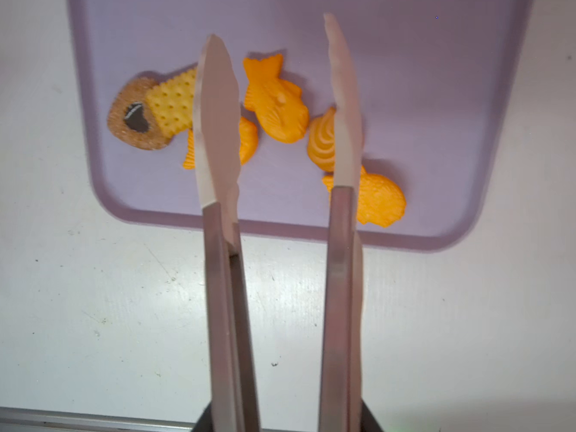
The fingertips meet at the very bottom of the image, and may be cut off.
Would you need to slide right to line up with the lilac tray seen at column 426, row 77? Yep
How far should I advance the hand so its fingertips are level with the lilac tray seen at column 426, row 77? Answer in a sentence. Looking down the gripper's axis, the fingertips are behind the lilac tray seen at column 426, row 77 by 17.4cm.
